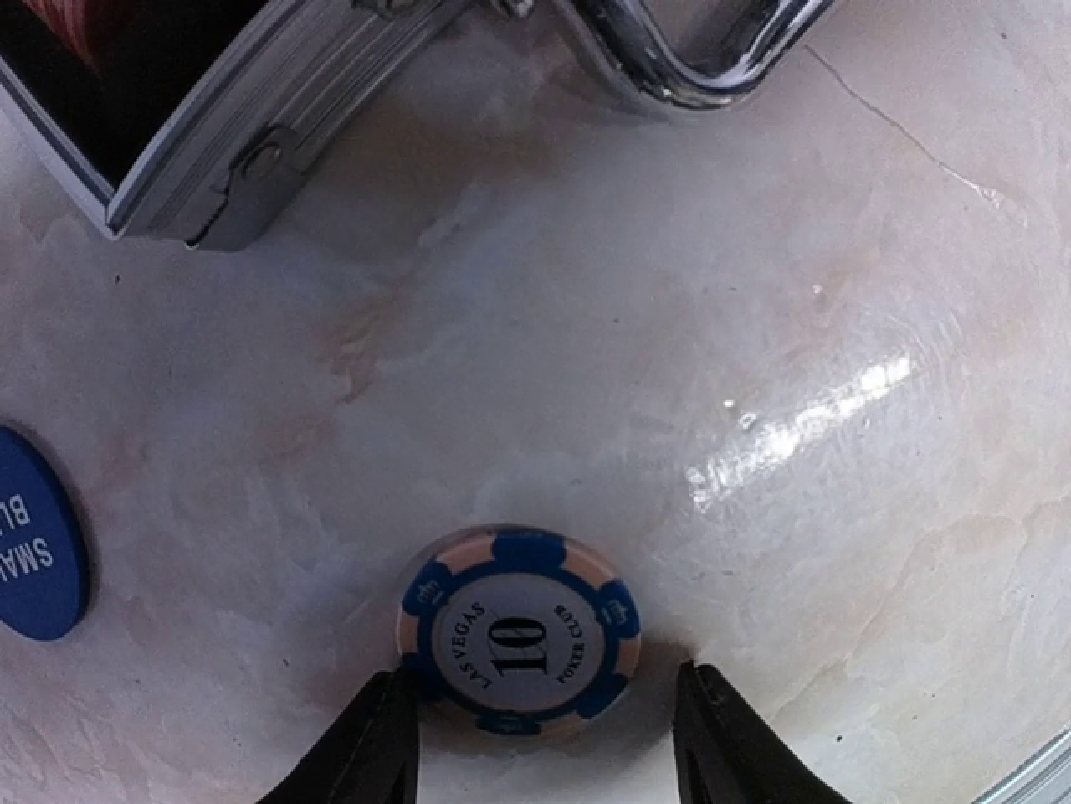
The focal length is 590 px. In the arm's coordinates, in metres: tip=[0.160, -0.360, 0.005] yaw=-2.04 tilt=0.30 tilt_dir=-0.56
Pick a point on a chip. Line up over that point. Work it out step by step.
Chip: pixel (519, 623)
Where the gripper would land: (544, 696)
Offset right in the picture ≈ -0.004 m
Offset up in the picture ≈ 0.016 m
Picture right, in the arm's axes = (cos(yaw), sin(yaw)) = (cos(-2.04), sin(-2.04)) = (-0.452, -0.892)
Picture up, in the arm's axes = (-sin(yaw), cos(yaw)) = (0.892, -0.452)
Move = offset right × picture right + offset up × picture up = -0.004 × (-0.452, -0.892) + 0.016 × (0.892, -0.452) = (0.016, -0.004) m
Target = tip + move = (0.160, -0.360) + (0.016, -0.004) = (0.176, -0.364) m
Length of the move = √(0.016² + (-0.004)²) = 0.016 m
Lined up to begin with (within 0.02 m)? 0.016 < 0.02, so yes
